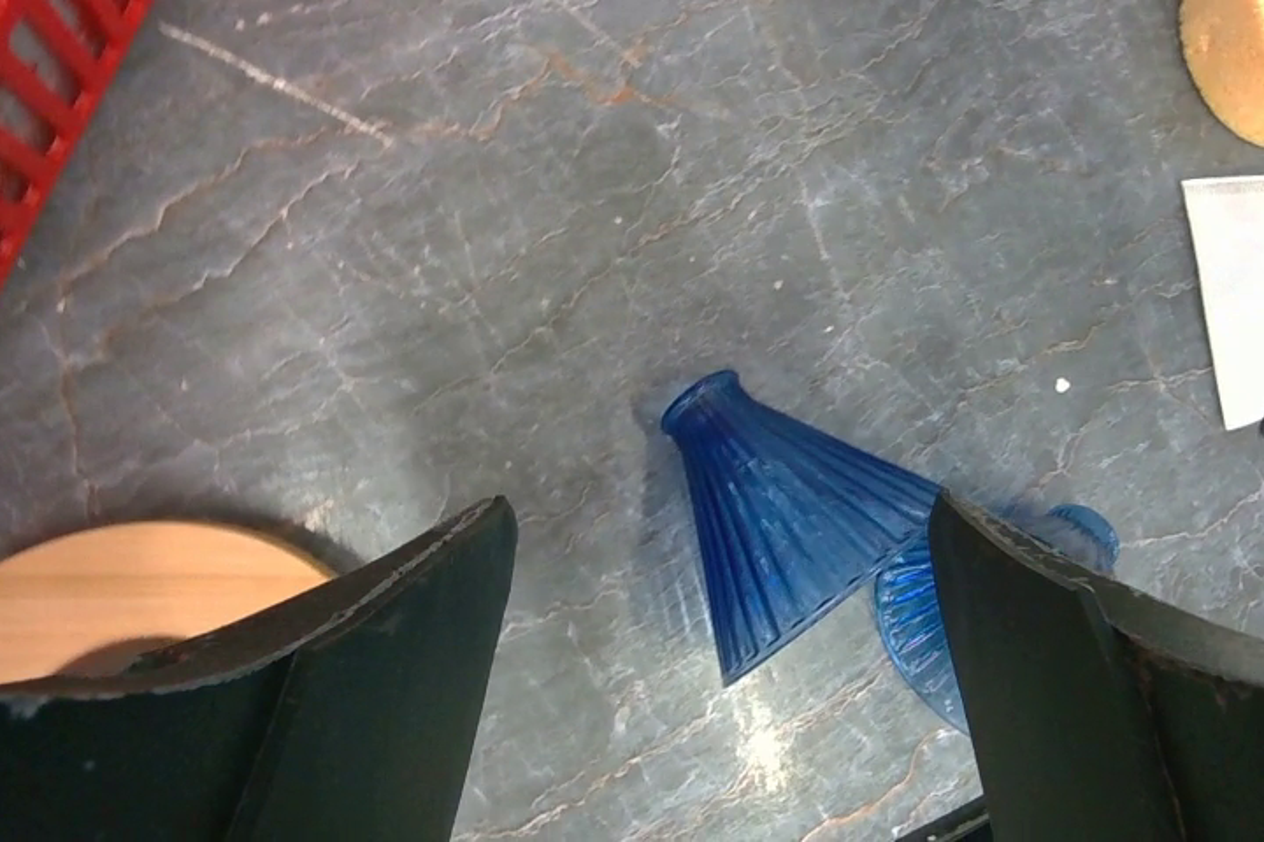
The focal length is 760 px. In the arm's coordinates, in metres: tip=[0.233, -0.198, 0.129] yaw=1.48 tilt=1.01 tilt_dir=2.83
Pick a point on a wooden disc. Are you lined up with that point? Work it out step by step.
Wooden disc: pixel (113, 592)
Going straight down, the gripper lands at: (613, 506)
Gap right in the picture: about -0.134 m
Gap up in the picture: about -0.020 m
Picture right, in the arm's axes = (cos(yaw), sin(yaw)) = (cos(1.48), sin(1.48)) = (0.091, 0.996)
Picture up, in the arm's axes = (-sin(yaw), cos(yaw)) = (-0.996, 0.091)
Move = gap right * picture right + gap up * picture up = -0.134 * (0.091, 0.996) + (-0.020) * (-0.996, 0.091) = (0.008, -0.135) m
New position = tip + move = (0.233, -0.198) + (0.008, -0.135) = (0.241, -0.333) m
Distance to move = sqrt(0.008^2 + (-0.135)^2) = 0.135 m
Lined up (within 0.02 m)? 0.135 >= 0.02, so no
